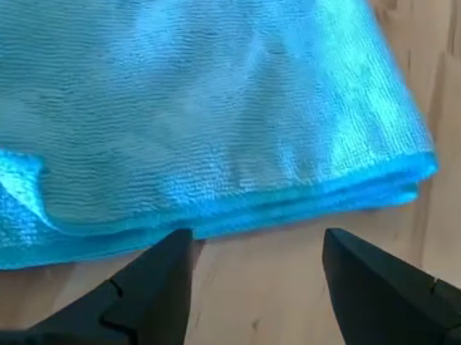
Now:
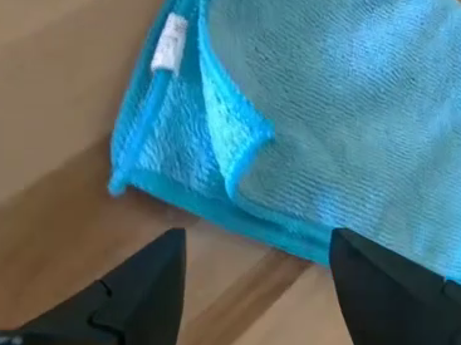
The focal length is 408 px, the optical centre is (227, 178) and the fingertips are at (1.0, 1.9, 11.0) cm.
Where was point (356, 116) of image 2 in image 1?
[170, 95]
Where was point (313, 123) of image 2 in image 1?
[131, 124]
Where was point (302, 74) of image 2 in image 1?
[99, 91]
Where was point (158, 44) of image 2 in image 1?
out of view
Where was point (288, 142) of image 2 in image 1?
[112, 154]
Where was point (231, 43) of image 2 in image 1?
[10, 106]
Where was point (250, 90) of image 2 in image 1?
[46, 133]
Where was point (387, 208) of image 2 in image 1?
[234, 157]
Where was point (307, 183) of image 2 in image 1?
[144, 180]
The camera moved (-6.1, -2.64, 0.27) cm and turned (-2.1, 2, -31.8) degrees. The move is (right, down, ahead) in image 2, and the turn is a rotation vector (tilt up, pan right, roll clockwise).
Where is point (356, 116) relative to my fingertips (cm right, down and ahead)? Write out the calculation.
Same point in image 1: (170, 95)
Lens distortion: small
Corrected for the turn = (170, 95) rotated by (2.1, -2, 31.8) degrees = (213, 58)
Shift in x = 213 - 356 = -143 px
Pixels from centre = 213 - 227 = -14 px
Depth = (focal length · move right - pixels from centre · move ahead) / shift = (408 · (-6.1) - (-14) · 0.27) / (-143) = (-2488.8 - (-3.78)) / (-143) = -2485.02 / (-143) = 17.4 cm
Right of the camera = (x - centre x) · depth / focal length = (356 - 227) · 17.4 / 408 = 5.5 cm
Down from the camera = (y - centre y) · depth / focal length = (116 - 178) · 17.4 / 408 = -2.6 cm
From the fingertips = (right, down, depth) - fingertips = (5.5, -2.6, 17.4) - (1.0, 1.9, 11.0) = (4.5, -4.5, 6.4) cm
Between the fingers? no
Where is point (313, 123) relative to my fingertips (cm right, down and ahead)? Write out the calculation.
Same point in image 1: (131, 124)
Lens distortion: small
Corrected for the turn = (131, 124) rotated by (2.1, -2, 31.8) degrees = (164, 62)
Shift in x = 164 - 313 = -149 px
Pixels from centre = 164 - 227 = -63 px
Depth = (focal length · move right - pixels from centre · move ahead) / shift = (408 · (-6.1) - (-63) · 0.27) / (-149) = (-2488.8 - (-17.01)) / (-149) = -2471.79 / (-149) = 16.6 cm
Right of the camera = (x - centre x) · depth / focal length = (313 - 227) · 16.6 / 408 = 3.5 cm
Down from the camera = (y - centre y) · depth / focal length = (123 - 178) · 16.6 / 408 = -2.2 cm
From the fingertips = (right, down, depth) - fingertips = (3.5, -2.2, 16.6) - (1.0, 1.9, 11.0) = (2.5, -4.1, 5.6) cm
Between the fingers? no
